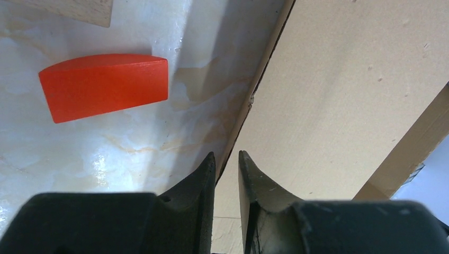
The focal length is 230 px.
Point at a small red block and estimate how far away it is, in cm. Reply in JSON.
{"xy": [100, 84], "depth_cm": 10.1}
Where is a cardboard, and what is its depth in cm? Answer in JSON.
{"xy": [350, 84], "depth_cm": 18.4}
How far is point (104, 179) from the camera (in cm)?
15.3
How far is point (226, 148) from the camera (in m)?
0.20
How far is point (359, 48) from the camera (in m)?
0.17
